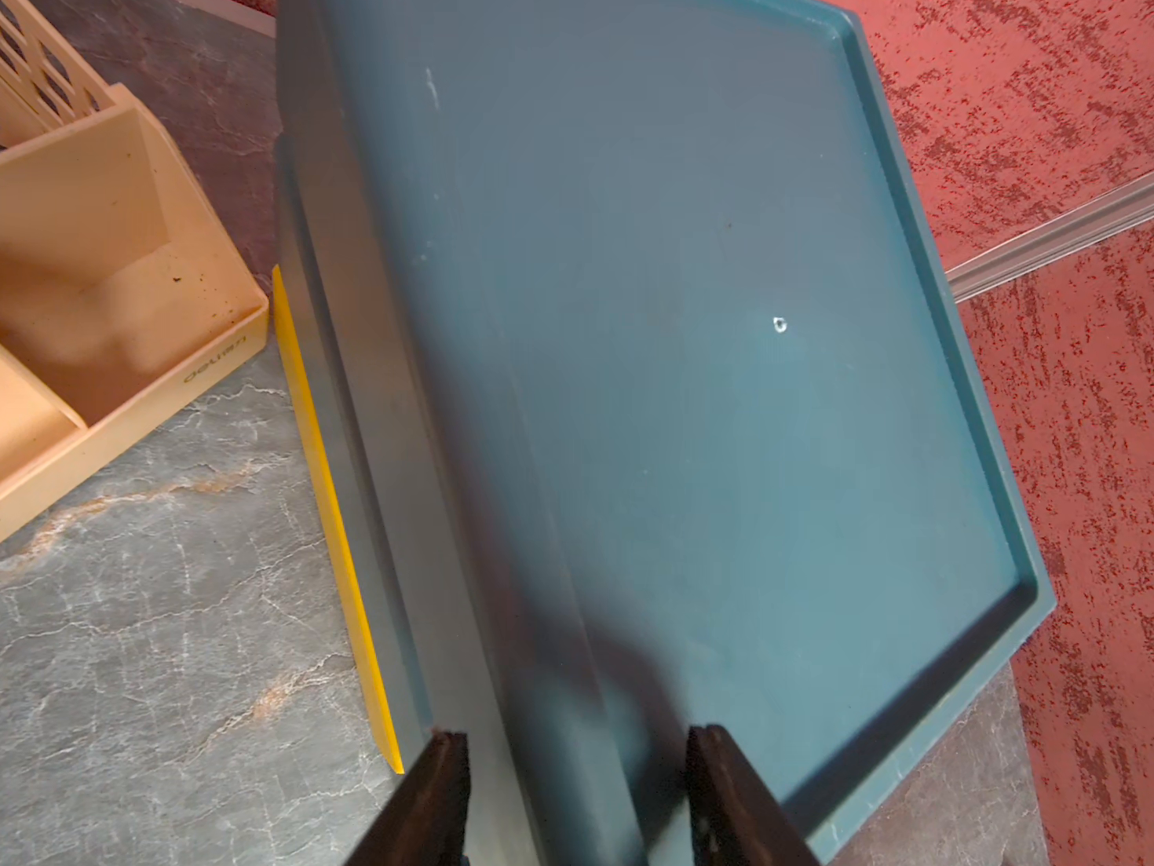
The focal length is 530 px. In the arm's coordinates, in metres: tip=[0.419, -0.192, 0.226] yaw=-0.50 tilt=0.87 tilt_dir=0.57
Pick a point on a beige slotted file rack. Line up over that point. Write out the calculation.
Beige slotted file rack: at (47, 295)
Spot straight below the gripper: (578, 753)
Offset right in the image ~ -0.149 m
Offset up in the image ~ 0.145 m
Image right, in the arm's axes = (cos(yaw), sin(yaw)) = (cos(-0.50), sin(-0.50)) = (0.878, -0.479)
Image up, in the arm's axes = (-sin(yaw), cos(yaw)) = (0.479, 0.878)
Move = offset right * image right + offset up * image up = -0.149 * (0.878, -0.479) + 0.145 * (0.479, 0.878) = (-0.061, 0.199) m
Target = tip + move = (0.419, -0.192) + (-0.061, 0.199) = (0.358, 0.007) m
Length of the move = sqrt((-0.061)**2 + 0.199**2) = 0.208 m
Already lined up (within 0.02 m)? 0.208 >= 0.02, so no
